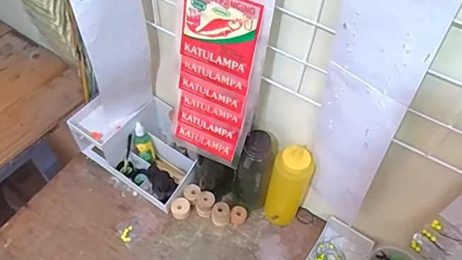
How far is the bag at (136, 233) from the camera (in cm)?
70.2
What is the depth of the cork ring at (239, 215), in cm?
71.3
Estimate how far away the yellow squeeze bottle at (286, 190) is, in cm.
65.5
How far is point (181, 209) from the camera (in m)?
0.705
